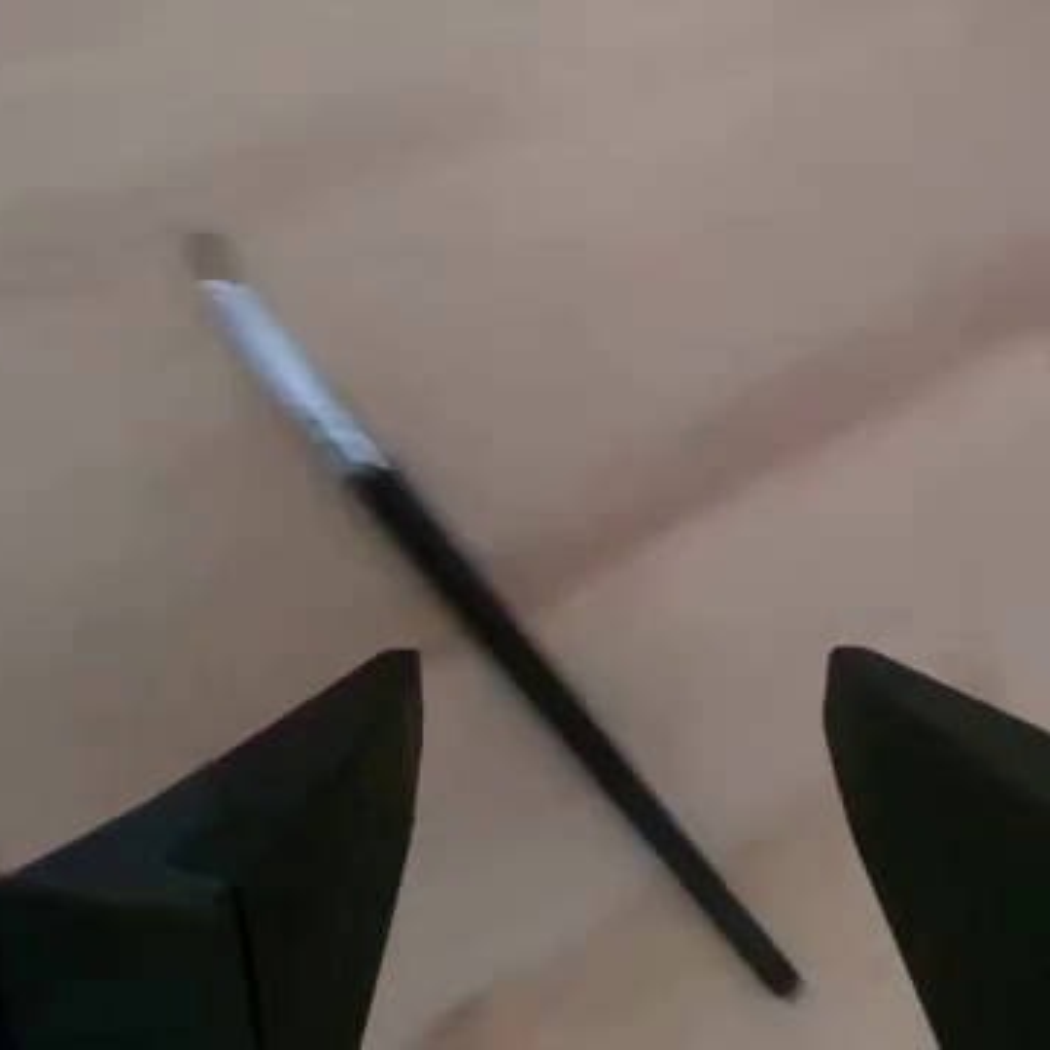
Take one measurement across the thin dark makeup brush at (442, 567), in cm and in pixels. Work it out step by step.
Physical size ≈ 14.5 cm
Opposite edges: (186, 240), (778, 995)
Size in pixels = √((778 − 186)² + (995 − 240)²) = 959 px
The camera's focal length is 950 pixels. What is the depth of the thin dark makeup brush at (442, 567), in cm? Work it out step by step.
Distance = focal length × physical size / size in pixels = 950 × 14.5 / 959 = 14.4 cm
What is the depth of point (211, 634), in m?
0.126
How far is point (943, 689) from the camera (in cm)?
9.2
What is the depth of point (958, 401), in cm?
15.7
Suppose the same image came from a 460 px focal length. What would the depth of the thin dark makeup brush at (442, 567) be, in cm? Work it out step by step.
Distance = focal length × physical size / size in pixels = 460 × 14.5 / 959 = 7.0 cm
